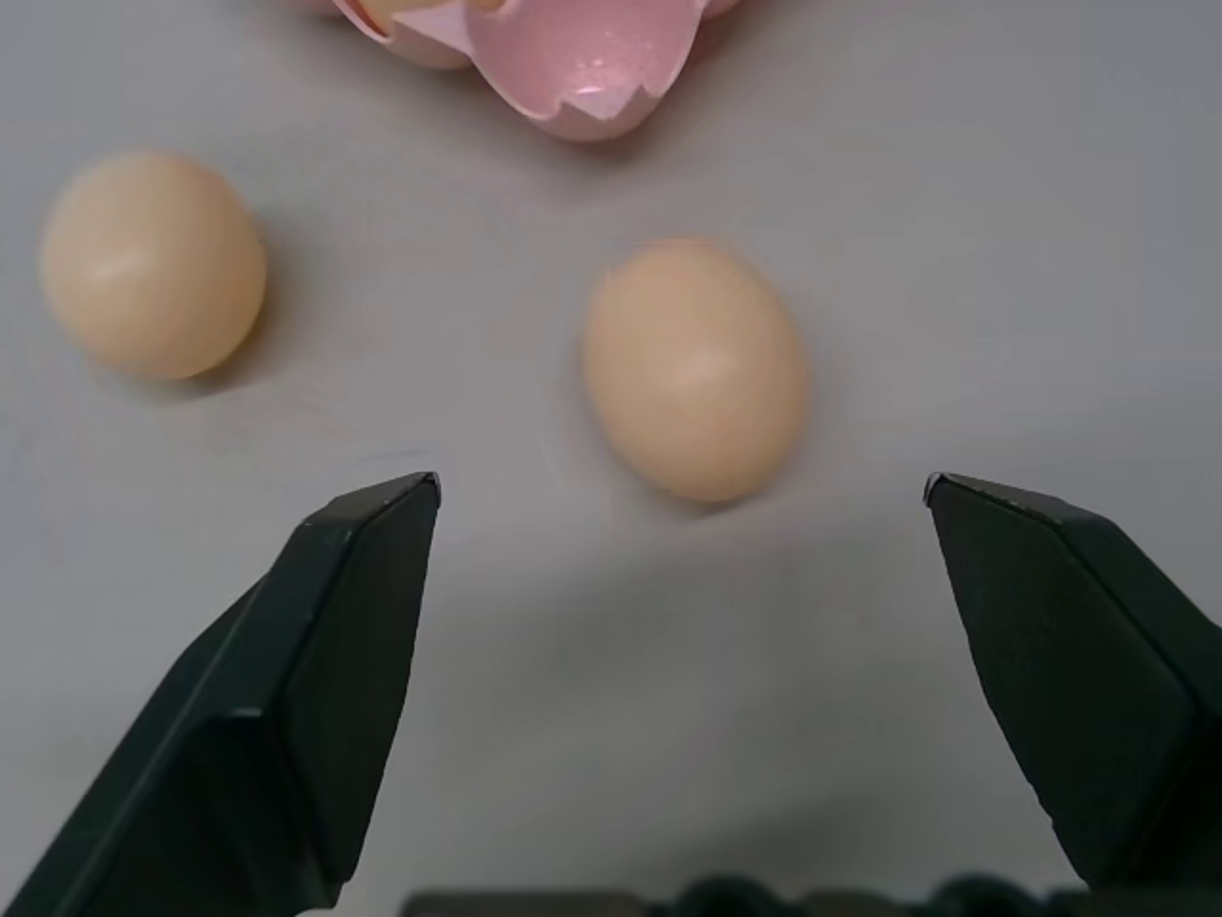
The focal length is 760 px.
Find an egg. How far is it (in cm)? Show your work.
Pixel: (694, 352)
Endpoints: (630, 258), (761, 487)
Size in the image = √((761 - 630)² + (487 - 258)²) = 264 px
Real size ≈ 4.6 cm
Distance = focal length × real size / size in the image = 760 × 4.6 / 264 = 13.2 cm
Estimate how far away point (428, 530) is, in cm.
10.0
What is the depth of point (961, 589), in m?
0.095
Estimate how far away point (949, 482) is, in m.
0.098
